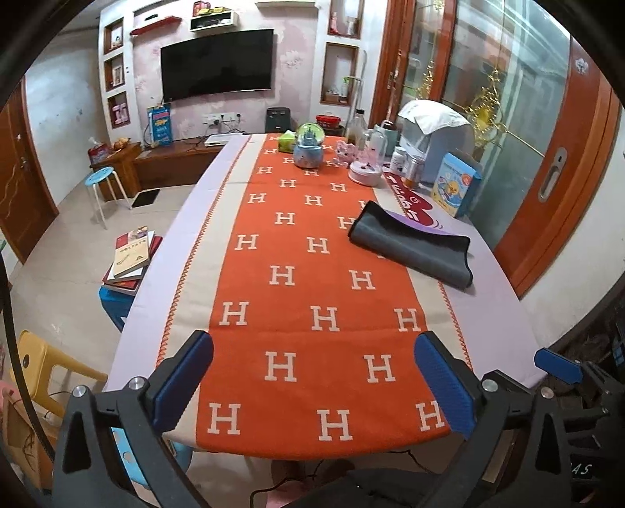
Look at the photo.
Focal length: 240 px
How far is it from the spot at pixel <121, 284> over to the spot at pixel <338, 132>?
A: 1935 mm B: 2875 mm C: 4273 mm
Answer:
A
Tell me the distance from the viewpoint to the spot at pixel <436, 205>.
A: 3008 mm B: 6280 mm C: 690 mm D: 1441 mm
Answer:
C
Need depth of the spot at pixel <361, 338> from the camera.
A: 799 mm B: 366 mm
Answer:
B
Say which is more distant from the camera: the spot at pixel <304, 77> or the spot at pixel <320, 173>.
A: the spot at pixel <320, 173> B: the spot at pixel <304, 77>
Answer:
B
Let me check the distance from the spot at pixel <298, 105> to the spot at pixel <436, 205>.
A: 1106 mm B: 407 mm C: 1824 mm D: 670 mm
Answer:
C
Please report the distance between the lens and the spot at pixel <338, 132>.
A: 1852 mm B: 861 mm C: 3981 mm D: 401 mm
Answer:
A
Is the spot at pixel <298, 105> more than 800 mm from where the picture was taken?
A: No B: Yes
Answer:
B
